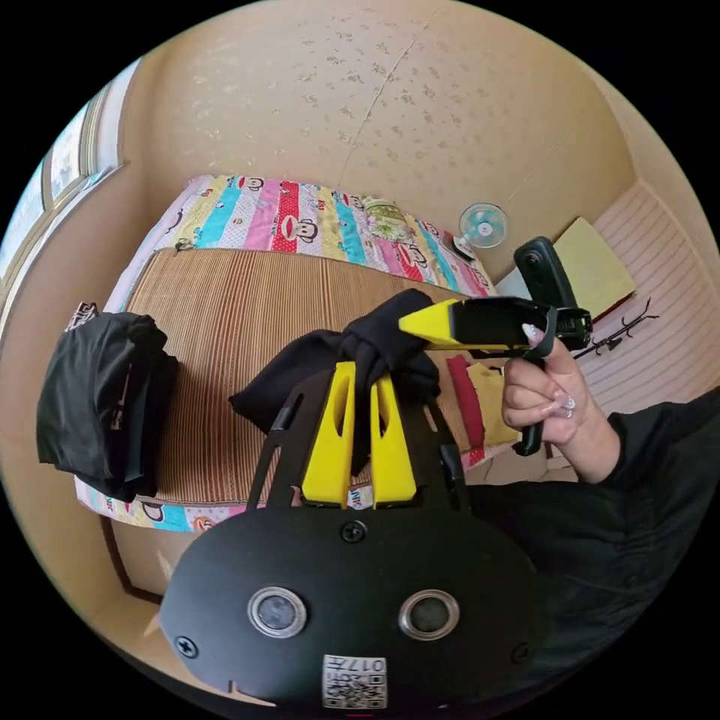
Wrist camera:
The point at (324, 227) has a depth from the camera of 1.021 meters.
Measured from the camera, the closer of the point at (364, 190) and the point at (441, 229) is the point at (364, 190).
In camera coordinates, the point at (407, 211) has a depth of 1.559 meters.
